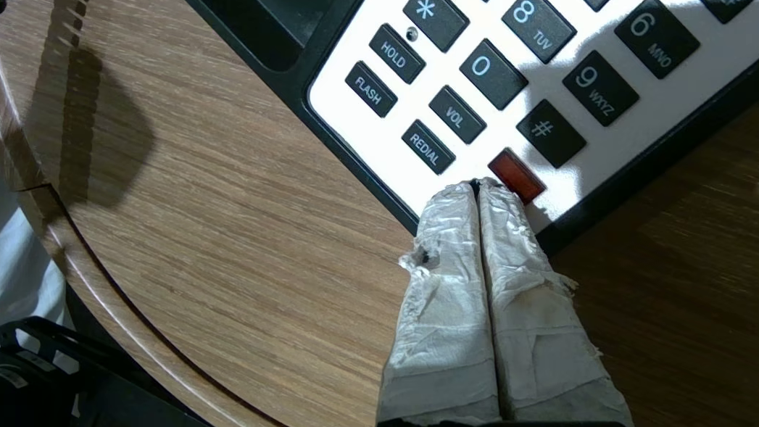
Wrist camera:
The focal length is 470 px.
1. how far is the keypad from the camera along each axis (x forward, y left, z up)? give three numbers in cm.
(10.1, -2.5, 4.2)
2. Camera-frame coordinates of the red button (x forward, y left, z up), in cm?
(11.6, -1.9, 1.4)
